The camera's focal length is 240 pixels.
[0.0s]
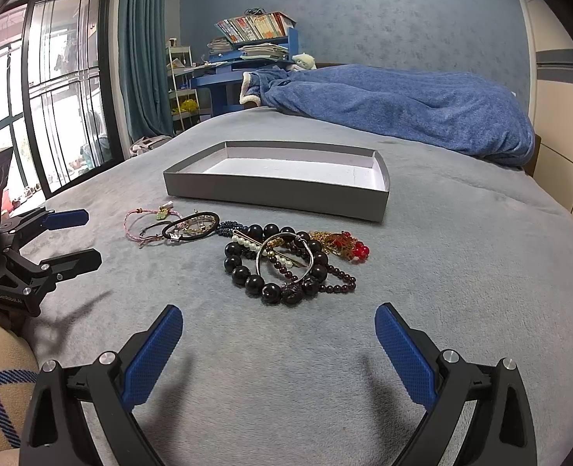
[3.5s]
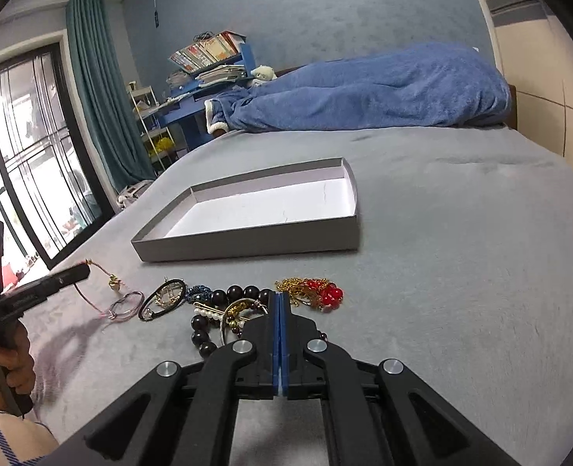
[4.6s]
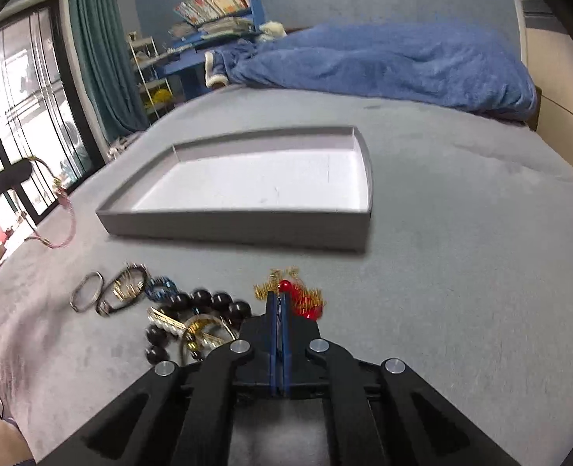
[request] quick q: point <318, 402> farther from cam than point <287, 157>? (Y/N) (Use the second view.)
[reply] N
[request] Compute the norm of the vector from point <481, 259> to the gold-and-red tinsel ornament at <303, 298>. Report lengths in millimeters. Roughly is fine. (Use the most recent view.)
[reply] 156 mm
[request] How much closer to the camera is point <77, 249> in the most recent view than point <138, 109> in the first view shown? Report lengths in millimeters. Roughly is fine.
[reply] 1302 mm
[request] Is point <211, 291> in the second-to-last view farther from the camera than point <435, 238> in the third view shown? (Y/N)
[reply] Y
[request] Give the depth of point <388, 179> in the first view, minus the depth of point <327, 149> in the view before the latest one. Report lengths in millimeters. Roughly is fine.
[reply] -302 mm
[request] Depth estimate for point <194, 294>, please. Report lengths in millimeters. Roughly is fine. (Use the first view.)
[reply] 166 mm
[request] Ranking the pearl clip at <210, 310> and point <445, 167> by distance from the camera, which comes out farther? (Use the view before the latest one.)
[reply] point <445, 167>
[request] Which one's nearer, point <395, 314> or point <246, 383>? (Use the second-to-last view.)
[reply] point <246, 383>
